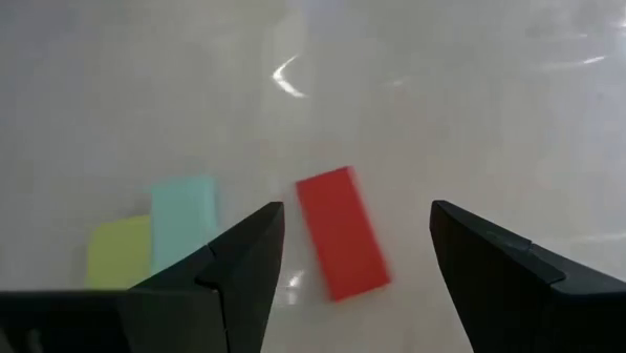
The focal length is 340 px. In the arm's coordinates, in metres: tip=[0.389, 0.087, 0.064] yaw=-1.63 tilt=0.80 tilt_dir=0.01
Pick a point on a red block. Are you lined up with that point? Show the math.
Red block: pixel (341, 230)
Going straight down, the gripper lands at: (363, 250)
Gap right in the picture ≈ -0.011 m
Gap up in the picture ≈ 0.009 m
Picture right, in the arm's axes = (cos(yaw), sin(yaw)) = (cos(-1.63), sin(-1.63)) = (-0.059, -0.998)
Picture up, in the arm's axes = (-sin(yaw), cos(yaw)) = (0.998, -0.059)
Move = gap right * picture right + gap up * picture up = -0.011 * (-0.059, -0.998) + 0.009 * (0.998, -0.059) = (0.010, 0.010) m
Goal = tip + move = (0.389, 0.087) + (0.010, 0.010) = (0.399, 0.097) m
Length of the move = sqrt(0.010^2 + 0.010^2) = 0.014 m
Lined up (within 0.02 m)? 0.014 < 0.02, so yes
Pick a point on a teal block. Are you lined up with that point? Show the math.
Teal block: pixel (185, 222)
Going straight down, the gripper lands at: (363, 250)
Gap right in the picture ≈ -0.085 m
Gap up in the picture ≈ 0.012 m
Picture right, in the arm's axes = (cos(yaw), sin(yaw)) = (cos(-1.63), sin(-1.63)) = (-0.059, -0.998)
Picture up, in the arm's axes = (-sin(yaw), cos(yaw)) = (0.998, -0.059)
Move = gap right * picture right + gap up * picture up = -0.085 * (-0.059, -0.998) + 0.012 * (0.998, -0.059) = (0.017, 0.084) m
Goal = tip + move = (0.389, 0.087) + (0.017, 0.084) = (0.406, 0.171) m
Length of the move = sqrt(0.017^2 + 0.084^2) = 0.086 m
Lined up (within 0.02 m)? 0.086 >= 0.02, so no
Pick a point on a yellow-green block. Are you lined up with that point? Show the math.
Yellow-green block: pixel (119, 250)
Going straight down, the gripper lands at: (363, 250)
Gap right in the picture ≈ -0.114 m
Gap up in the picture ≈ -0.002 m
Picture right, in the arm's axes = (cos(yaw), sin(yaw)) = (cos(-1.63), sin(-1.63)) = (-0.059, -0.998)
Picture up, in the arm's axes = (-sin(yaw), cos(yaw)) = (0.998, -0.059)
Move = gap right * picture right + gap up * picture up = -0.114 * (-0.059, -0.998) + (-0.002) * (0.998, -0.059) = (0.005, 0.114) m
Goal = tip + move = (0.389, 0.087) + (0.005, 0.114) = (0.394, 0.201) m
Length of the move = sqrt(0.005^2 + 0.114^2) = 0.114 m
Lined up (within 0.02 m)? 0.114 >= 0.02, so no
